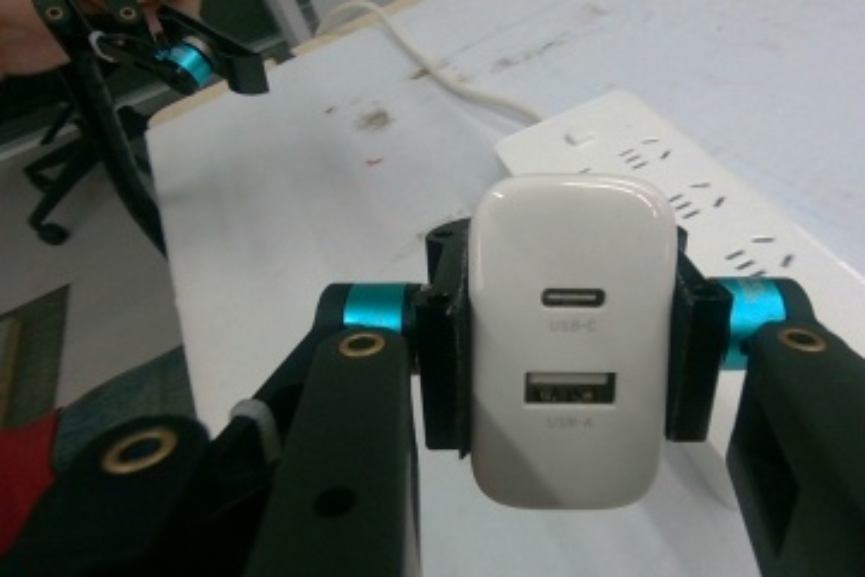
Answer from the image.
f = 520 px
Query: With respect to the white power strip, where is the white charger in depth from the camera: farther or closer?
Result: closer
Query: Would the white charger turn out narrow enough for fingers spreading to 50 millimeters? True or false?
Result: true
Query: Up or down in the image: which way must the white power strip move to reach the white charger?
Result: down
